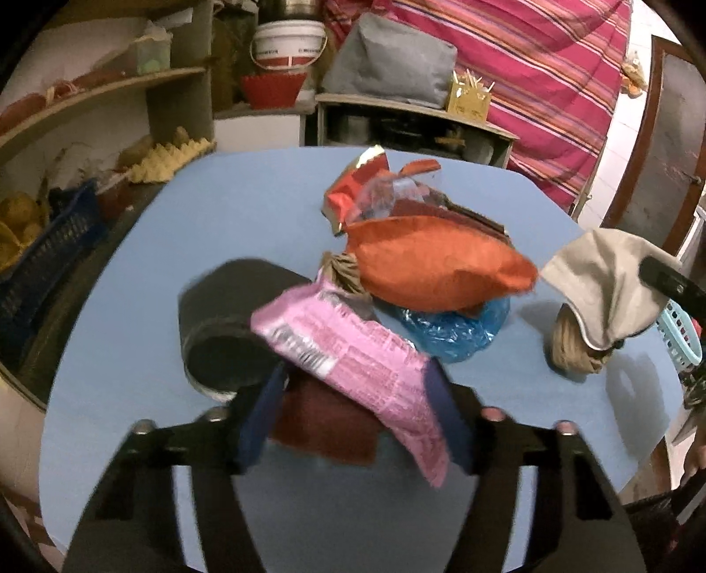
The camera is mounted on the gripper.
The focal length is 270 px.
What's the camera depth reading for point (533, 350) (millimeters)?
184 millimeters.
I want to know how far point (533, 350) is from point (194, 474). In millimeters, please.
231 millimeters.
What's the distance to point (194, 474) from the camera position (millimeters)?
45 millimeters.
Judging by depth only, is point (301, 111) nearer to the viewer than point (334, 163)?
No.
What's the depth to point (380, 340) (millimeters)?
125 millimeters.
